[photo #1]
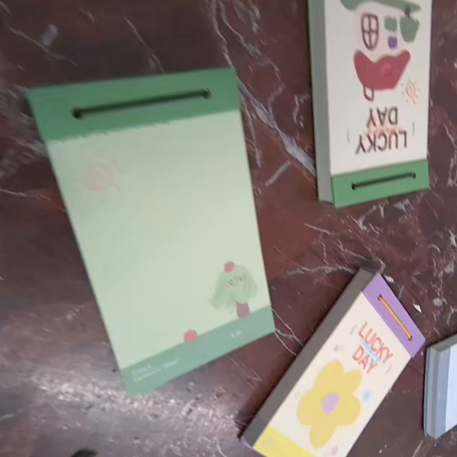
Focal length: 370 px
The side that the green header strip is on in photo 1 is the left.
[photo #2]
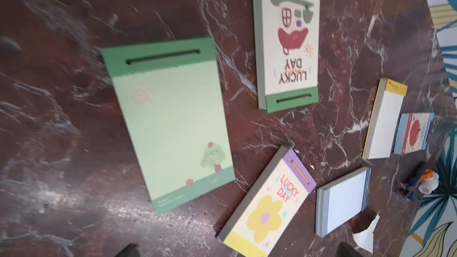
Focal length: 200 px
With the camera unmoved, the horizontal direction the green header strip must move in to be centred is right.
